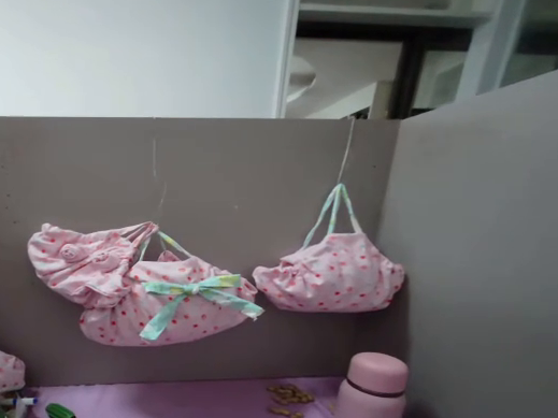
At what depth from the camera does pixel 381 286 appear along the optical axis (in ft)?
1.92

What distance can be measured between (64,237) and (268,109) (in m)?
2.16

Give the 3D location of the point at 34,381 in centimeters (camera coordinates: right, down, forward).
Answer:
(-41.2, 40.4, 43.2)

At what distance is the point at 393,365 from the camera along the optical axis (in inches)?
20.07

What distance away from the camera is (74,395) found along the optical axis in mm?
428

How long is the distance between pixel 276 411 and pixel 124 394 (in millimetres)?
260

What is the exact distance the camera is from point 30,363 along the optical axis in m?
0.43

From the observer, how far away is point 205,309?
0.43 m

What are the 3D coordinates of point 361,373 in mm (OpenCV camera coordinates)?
(122, 307, 500)

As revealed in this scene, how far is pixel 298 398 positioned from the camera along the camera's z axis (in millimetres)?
572

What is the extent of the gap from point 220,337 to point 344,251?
29.0cm

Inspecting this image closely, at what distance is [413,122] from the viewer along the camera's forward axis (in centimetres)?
67.8

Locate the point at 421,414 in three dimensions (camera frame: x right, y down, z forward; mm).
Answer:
(221, 417, 553)

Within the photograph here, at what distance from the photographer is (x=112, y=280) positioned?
1.244ft

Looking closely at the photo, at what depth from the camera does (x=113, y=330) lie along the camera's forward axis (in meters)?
0.39
